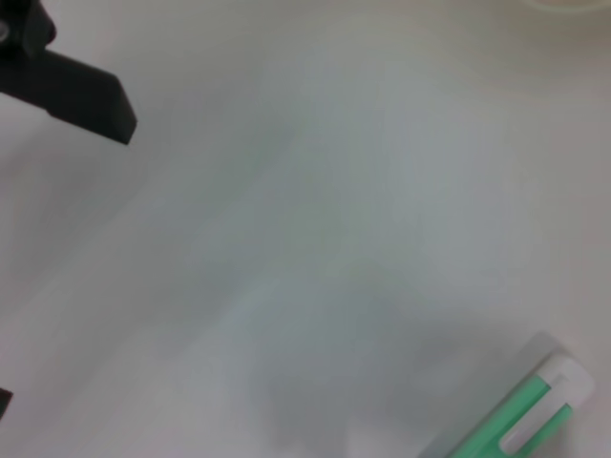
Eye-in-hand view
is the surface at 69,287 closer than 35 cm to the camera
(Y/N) Y.
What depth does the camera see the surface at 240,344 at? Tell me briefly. 21.1 cm, roughly.
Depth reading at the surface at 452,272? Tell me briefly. Close to 20.6 cm.
